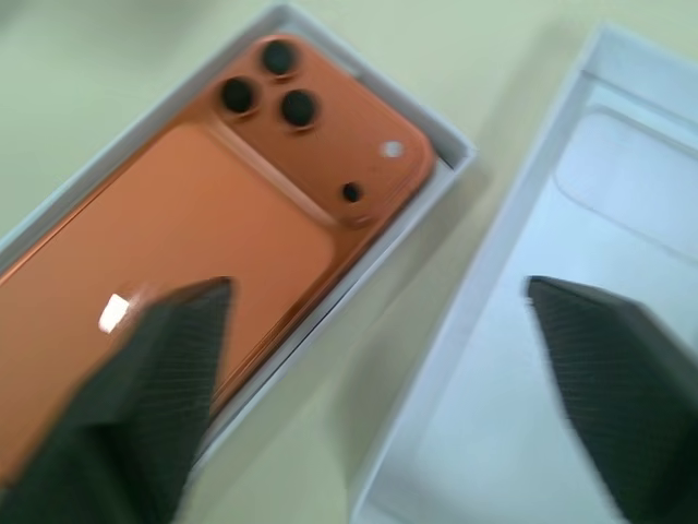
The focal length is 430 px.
**Question:** Tell me by how much the surface at [566, 237] is farther from the camera than the surface at [143, 372]. [centimetres]
**Answer:** 10.0 centimetres.

**Question:** Is the surface at [333, 227] less than 7 centimetres away from where the picture was taken? (Y/N)
**Answer:** N.

**Question:** In three-dimensional space, how far apart are the surface at [143, 372] and the lid at pixel [567, 328] in centimetres?
**Answer:** 7.6 centimetres.

**Question:** Depth to the lid at pixel [567, 328], please. [centimetres]
**Answer:** 8.4 centimetres.

**Question:** What's the depth to the surface at [573, 106] in centimetres?
**Answer:** 17.6 centimetres.

**Question:** Camera-to-surface at [344, 105] range in centimetres?
**Answer:** 14.9 centimetres.

